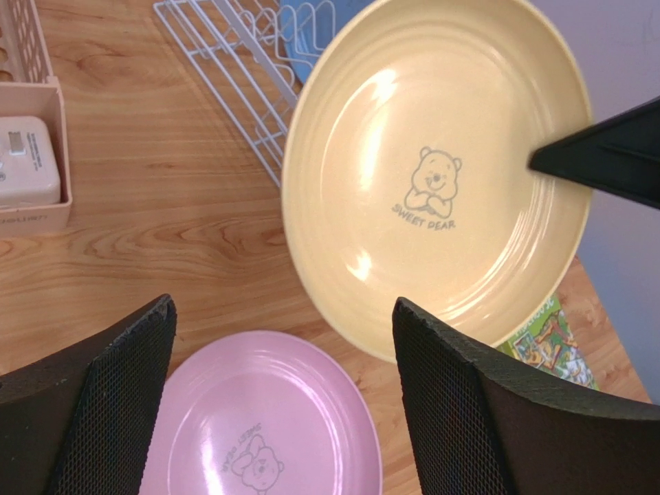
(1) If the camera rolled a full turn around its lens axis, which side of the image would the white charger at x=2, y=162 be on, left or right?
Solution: left
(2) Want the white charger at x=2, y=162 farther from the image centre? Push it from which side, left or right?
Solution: right
